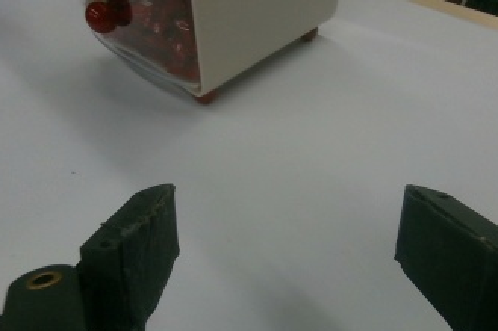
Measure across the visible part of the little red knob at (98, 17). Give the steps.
Physical span ~ 1.5 cm
Opposite edges: (87, 17), (114, 17)
Apparent span = 114 - 87 = 27 px
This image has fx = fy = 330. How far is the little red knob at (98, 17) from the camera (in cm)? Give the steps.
Depth = focal length * physical span / apparent span = 330 * 1.5 / 27 = 18.3 cm
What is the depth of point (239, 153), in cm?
20.0
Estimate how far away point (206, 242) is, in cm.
16.0
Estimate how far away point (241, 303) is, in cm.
14.2
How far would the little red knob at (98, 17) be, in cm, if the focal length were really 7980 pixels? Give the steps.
Depth = focal length * physical span / apparent span = 7980 * 1.5 / 27 = 443.3 cm
